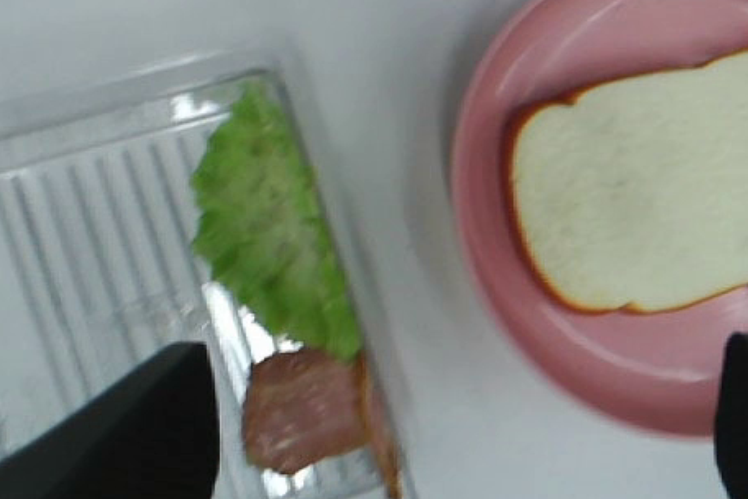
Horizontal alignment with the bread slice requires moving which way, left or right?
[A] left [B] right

B

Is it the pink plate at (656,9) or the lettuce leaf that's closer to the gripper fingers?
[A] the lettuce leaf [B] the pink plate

A

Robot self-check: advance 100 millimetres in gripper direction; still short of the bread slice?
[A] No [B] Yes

B

